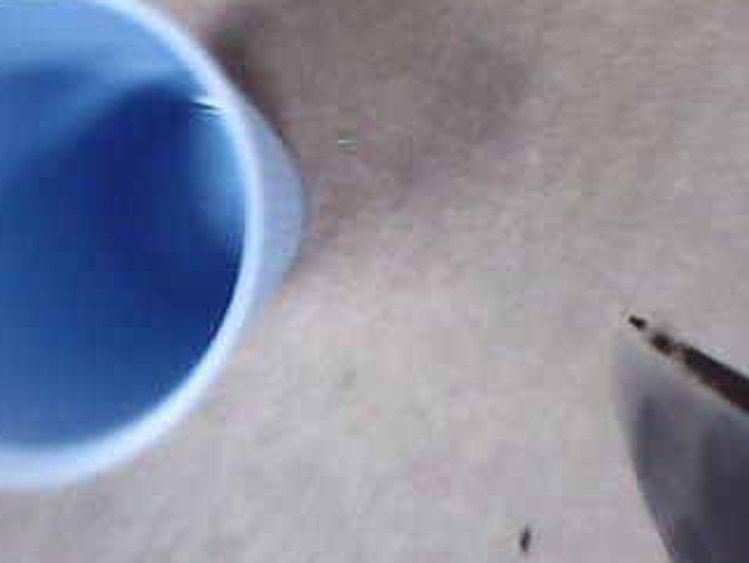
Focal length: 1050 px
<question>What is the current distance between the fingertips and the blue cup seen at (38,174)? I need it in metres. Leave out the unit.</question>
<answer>0.13</answer>
